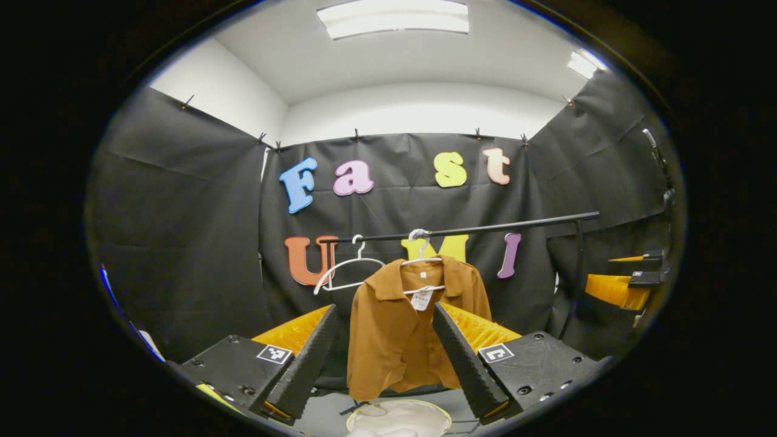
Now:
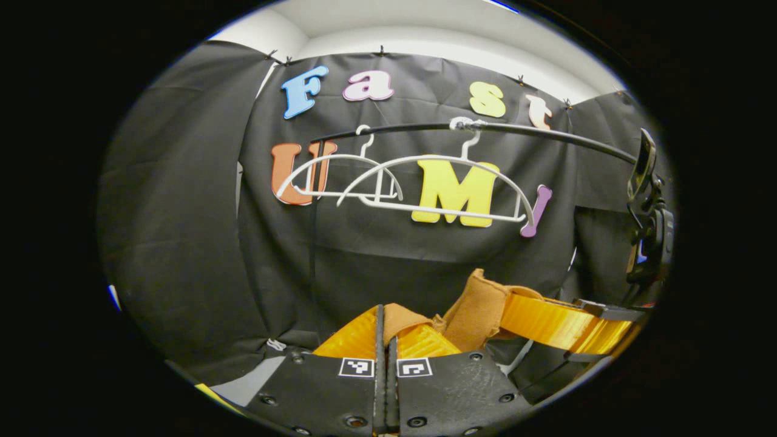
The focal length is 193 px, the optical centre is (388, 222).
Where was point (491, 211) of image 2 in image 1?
[469, 265]
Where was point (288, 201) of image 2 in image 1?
[306, 283]
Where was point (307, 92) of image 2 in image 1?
[303, 187]
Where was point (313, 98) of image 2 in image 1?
[310, 193]
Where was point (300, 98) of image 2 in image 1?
[299, 193]
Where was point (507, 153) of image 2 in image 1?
[474, 214]
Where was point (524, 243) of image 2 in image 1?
[505, 282]
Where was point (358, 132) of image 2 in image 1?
[354, 241]
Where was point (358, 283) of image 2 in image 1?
hidden
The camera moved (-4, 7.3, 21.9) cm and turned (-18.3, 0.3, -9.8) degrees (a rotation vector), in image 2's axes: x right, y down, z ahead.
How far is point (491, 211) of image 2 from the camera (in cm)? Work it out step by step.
Same point in image 1: (469, 265)
Lens distortion: too large to triangulate
Depth ≈ 65.9 cm
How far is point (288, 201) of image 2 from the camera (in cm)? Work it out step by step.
Same point in image 1: (306, 283)
Lens distortion: too large to triangulate
Depth ≈ 69.9 cm
